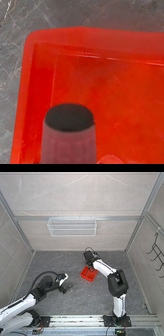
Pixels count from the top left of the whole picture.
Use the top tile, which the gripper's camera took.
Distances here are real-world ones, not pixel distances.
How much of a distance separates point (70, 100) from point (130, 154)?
0.214ft

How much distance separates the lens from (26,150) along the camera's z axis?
6.01 inches

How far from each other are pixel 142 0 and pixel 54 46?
0.10 meters

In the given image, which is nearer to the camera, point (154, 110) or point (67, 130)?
point (67, 130)

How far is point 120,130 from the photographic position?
19.0 cm

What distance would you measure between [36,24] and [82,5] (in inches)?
1.89

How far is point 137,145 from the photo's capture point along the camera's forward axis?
0.619ft

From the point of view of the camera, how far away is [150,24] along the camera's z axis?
0.19 meters

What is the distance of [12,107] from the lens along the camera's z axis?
209 millimetres

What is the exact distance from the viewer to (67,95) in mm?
197

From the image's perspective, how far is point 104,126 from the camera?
0.19 m

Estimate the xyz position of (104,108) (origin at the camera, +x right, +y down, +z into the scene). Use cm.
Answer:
(1.8, 2.0, 19.2)

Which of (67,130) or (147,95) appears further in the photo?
(147,95)

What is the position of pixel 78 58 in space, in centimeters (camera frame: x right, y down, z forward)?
(-0.4, -2.1, 19.4)

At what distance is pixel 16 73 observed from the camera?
208mm

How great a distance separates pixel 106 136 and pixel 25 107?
0.08 meters

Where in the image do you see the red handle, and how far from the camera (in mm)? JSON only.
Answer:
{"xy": [68, 158], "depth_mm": 72}
